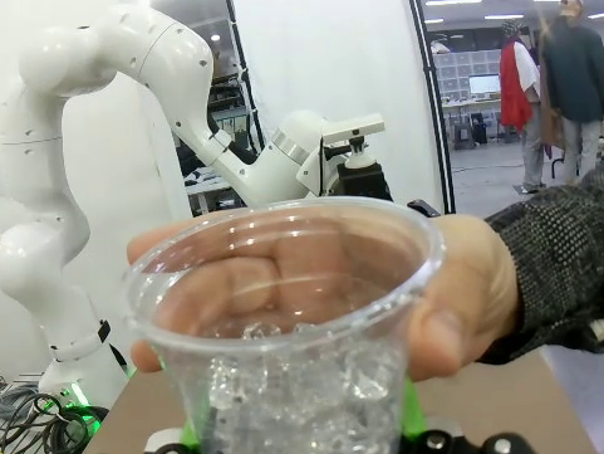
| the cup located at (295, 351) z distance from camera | 8 cm |
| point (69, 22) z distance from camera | 152 cm |
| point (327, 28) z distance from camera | 204 cm |
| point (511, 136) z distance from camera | 592 cm |
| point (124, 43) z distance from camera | 57 cm |
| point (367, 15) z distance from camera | 204 cm |
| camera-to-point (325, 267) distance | 14 cm |
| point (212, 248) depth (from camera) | 13 cm |
